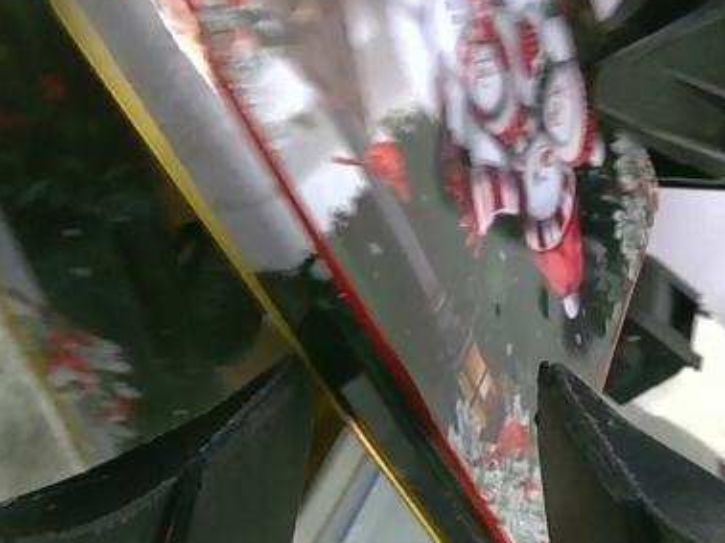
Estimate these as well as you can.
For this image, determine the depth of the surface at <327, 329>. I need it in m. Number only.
0.134
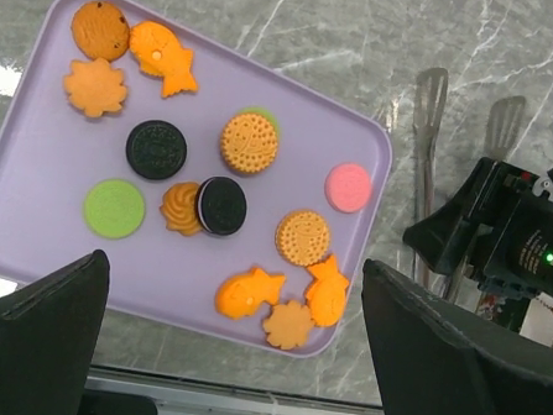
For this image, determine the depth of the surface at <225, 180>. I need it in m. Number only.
0.378
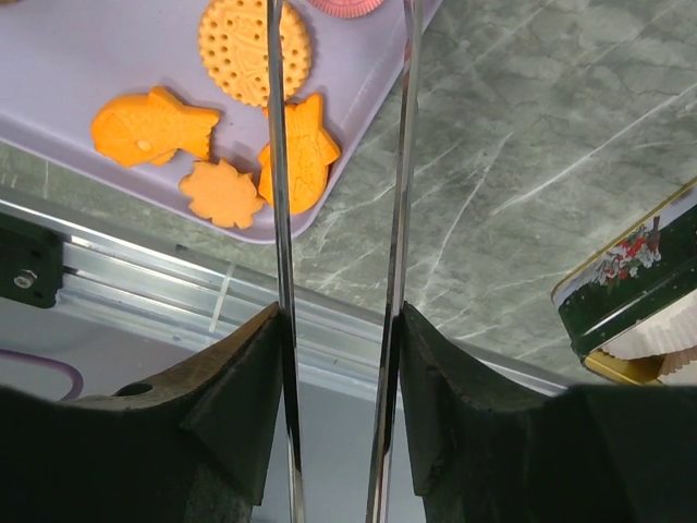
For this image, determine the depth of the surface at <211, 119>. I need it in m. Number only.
0.202
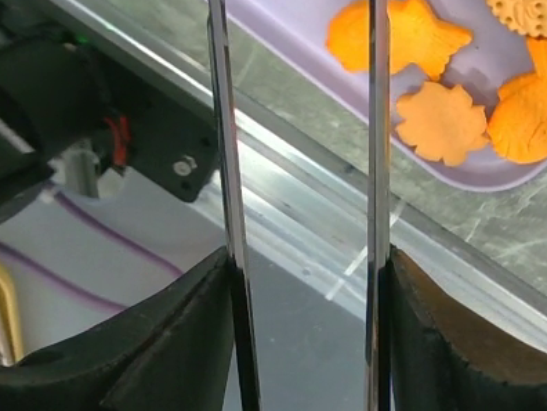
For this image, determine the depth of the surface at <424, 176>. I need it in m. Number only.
0.283
